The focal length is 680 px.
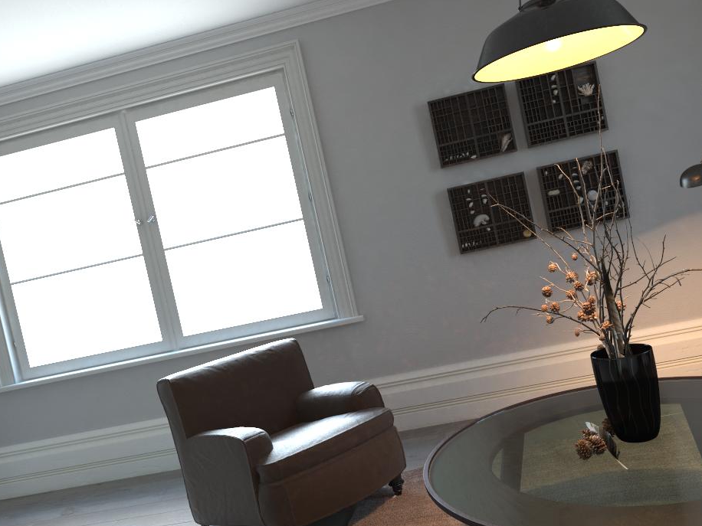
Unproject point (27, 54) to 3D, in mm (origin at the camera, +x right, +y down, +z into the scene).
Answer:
(-1920, -1236, 4013)

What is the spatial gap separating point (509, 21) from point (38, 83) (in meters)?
3.64

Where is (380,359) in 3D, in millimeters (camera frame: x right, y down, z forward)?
(189, 619, 4354)

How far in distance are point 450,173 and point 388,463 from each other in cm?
191

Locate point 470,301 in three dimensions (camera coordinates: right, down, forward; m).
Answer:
(0.75, 0.24, 4.26)

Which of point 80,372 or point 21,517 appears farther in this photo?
point 80,372

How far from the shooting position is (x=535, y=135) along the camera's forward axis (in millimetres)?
4119

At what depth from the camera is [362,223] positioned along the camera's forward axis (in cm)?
432

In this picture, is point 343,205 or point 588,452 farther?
point 343,205

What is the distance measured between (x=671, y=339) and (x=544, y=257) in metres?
0.89

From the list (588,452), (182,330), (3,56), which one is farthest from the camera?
(182,330)

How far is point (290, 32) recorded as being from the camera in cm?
430

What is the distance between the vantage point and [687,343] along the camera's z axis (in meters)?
4.07

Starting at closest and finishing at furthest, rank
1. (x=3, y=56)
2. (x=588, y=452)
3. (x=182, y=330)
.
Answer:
(x=588, y=452) → (x=3, y=56) → (x=182, y=330)

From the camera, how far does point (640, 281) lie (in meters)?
4.12

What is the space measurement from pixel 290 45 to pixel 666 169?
2.41m

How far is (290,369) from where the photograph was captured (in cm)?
365

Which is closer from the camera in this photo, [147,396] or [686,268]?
[686,268]

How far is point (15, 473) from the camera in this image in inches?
185

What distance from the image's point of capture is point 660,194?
13.4 feet

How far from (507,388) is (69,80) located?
3470mm

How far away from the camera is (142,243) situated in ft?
14.9

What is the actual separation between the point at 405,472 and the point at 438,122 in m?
2.09
